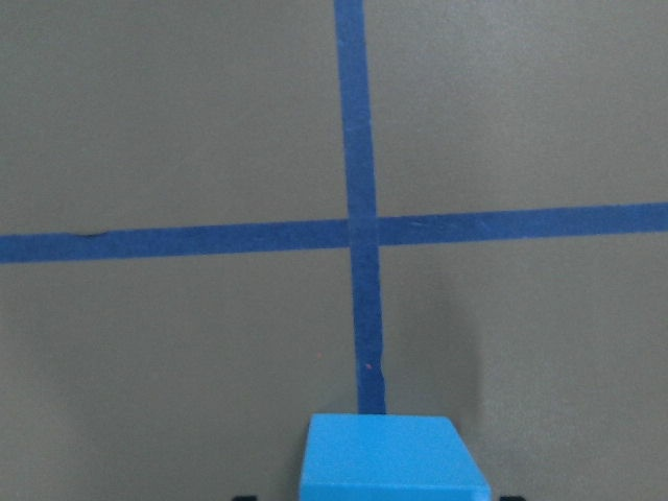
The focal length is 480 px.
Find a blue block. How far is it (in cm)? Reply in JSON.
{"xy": [362, 458], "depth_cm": 13.6}
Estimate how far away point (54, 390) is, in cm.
17.3
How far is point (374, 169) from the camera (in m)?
0.169
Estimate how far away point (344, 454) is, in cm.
13.8
